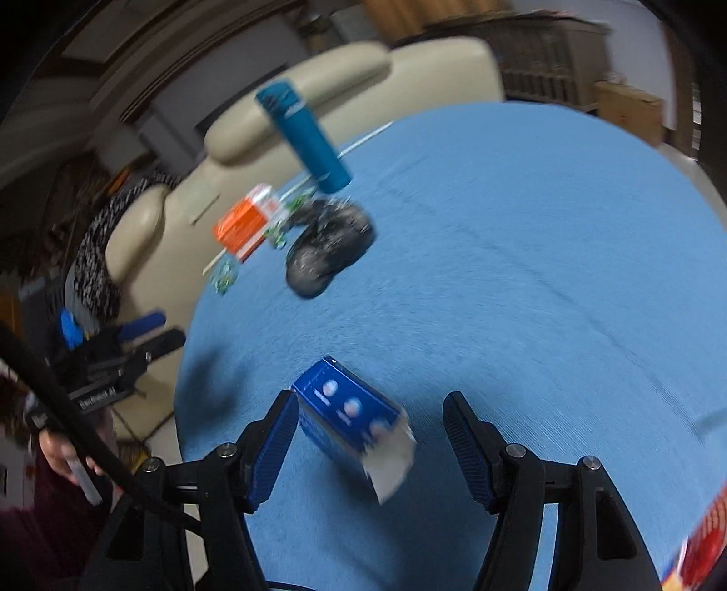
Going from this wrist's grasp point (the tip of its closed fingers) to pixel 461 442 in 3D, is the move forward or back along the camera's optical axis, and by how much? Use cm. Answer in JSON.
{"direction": "back", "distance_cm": 3.7}

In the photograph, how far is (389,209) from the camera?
1.077 feet

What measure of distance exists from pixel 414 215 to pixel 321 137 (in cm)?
21.8

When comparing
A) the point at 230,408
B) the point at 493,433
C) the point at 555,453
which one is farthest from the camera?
the point at 230,408

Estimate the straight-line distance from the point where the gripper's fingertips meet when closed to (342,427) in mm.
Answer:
22

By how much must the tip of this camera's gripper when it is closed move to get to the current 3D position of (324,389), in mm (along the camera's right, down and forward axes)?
(-26, 2, 23)

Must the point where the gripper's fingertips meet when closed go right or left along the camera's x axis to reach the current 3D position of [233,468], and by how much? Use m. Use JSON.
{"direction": "left", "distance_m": 0.041}

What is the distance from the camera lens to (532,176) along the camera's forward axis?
258mm

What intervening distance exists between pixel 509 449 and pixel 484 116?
57.1 centimetres

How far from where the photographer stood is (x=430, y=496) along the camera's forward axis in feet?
0.480

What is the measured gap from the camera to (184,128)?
2660mm

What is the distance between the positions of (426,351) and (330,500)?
0.131m

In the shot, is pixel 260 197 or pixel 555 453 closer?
pixel 555 453

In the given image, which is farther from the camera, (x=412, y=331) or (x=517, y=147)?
(x=517, y=147)

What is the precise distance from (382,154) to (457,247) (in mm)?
314

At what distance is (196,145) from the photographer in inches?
115.39

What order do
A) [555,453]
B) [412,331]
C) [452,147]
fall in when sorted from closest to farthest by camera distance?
[555,453] < [412,331] < [452,147]

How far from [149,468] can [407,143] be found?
0.549 meters

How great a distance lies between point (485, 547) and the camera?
0.369ft

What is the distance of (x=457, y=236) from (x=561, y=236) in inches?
4.11

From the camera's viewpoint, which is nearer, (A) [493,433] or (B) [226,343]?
(A) [493,433]

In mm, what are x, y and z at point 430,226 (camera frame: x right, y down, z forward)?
(67, -101, 279)

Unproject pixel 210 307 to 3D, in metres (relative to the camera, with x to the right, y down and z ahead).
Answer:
(-0.253, -0.023, 0.398)

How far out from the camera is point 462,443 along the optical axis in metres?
0.091

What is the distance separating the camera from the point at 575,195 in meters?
0.217

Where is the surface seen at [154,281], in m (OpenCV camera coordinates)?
(-0.614, -0.117, 0.627)

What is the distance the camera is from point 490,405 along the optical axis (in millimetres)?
161
